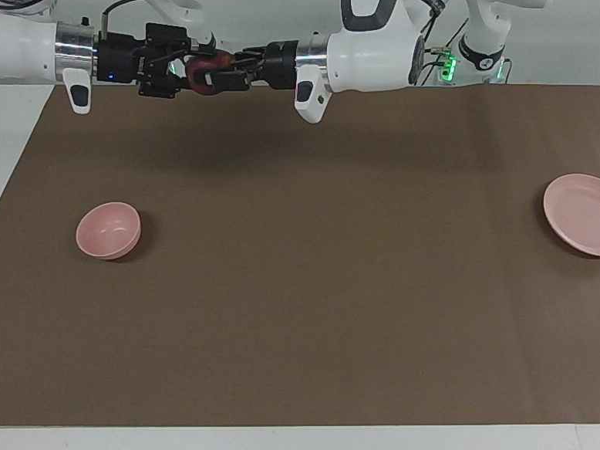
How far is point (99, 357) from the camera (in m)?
0.84
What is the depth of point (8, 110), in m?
1.18
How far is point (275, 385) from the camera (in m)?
0.81
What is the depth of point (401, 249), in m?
0.97
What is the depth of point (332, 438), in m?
0.77
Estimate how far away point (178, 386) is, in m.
0.81
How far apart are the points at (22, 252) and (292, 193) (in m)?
0.56
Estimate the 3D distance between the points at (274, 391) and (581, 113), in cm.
98.0
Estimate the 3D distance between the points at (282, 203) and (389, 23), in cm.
49.1
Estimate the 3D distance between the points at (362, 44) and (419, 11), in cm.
19.6
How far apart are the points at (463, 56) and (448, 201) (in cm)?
49.4
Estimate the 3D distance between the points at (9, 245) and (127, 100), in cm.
43.3
